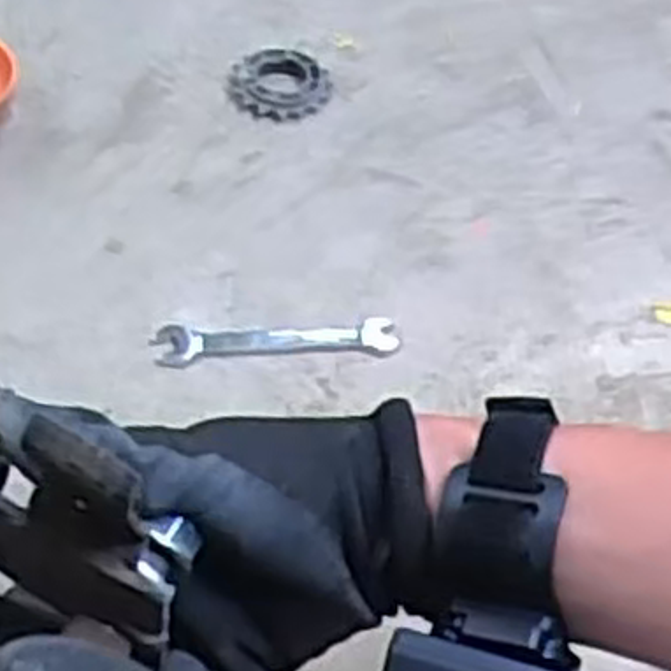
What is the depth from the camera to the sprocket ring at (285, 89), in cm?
84.7
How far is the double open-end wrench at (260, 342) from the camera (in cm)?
71.1
